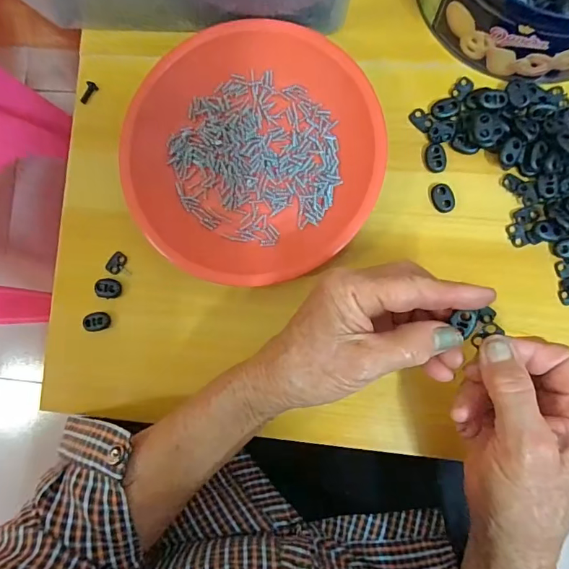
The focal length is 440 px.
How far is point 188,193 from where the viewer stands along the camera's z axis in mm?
351

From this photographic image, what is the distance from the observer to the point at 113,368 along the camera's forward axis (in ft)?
1.153

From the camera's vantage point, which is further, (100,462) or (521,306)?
(521,306)

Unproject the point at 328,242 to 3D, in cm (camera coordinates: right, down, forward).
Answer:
(3.3, -3.1, 32.3)

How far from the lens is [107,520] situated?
278mm

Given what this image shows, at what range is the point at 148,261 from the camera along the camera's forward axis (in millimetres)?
352

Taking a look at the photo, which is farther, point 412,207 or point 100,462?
point 412,207

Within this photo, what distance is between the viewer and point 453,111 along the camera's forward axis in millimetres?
334

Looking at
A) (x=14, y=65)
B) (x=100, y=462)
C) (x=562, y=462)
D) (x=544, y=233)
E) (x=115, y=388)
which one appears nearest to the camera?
(x=562, y=462)

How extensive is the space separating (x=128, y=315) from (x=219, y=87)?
0.197 m

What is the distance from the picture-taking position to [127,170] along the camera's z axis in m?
0.335

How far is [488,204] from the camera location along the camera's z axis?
1.086 feet

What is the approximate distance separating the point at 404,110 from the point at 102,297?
280 millimetres

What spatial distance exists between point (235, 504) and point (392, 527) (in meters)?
0.136

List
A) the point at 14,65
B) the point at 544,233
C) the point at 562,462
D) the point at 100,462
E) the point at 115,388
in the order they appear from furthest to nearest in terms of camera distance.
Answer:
the point at 14,65 > the point at 115,388 > the point at 544,233 > the point at 100,462 > the point at 562,462

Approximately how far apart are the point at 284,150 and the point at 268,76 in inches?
2.42

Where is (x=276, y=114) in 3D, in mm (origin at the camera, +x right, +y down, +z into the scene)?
(-7, -134, 345)

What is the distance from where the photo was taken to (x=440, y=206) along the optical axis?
0.332m

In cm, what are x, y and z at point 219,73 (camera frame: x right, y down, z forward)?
(-5.2, -16.8, 34.9)

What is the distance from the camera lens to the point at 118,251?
0.354 metres

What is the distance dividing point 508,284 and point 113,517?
12.49 inches

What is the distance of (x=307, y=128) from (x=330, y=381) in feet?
0.660

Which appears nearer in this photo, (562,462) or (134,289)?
(562,462)
